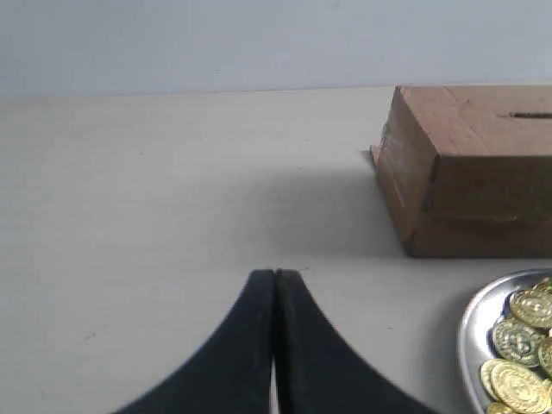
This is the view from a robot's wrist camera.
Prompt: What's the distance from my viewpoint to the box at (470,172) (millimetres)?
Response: 315 millimetres

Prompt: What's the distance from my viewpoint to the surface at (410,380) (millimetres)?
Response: 282 millimetres

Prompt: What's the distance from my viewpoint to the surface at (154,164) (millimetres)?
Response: 504 millimetres

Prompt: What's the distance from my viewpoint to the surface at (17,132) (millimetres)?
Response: 576 millimetres

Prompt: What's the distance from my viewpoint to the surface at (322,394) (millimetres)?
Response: 63 millimetres

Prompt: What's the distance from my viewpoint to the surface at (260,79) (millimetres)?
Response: 669 millimetres

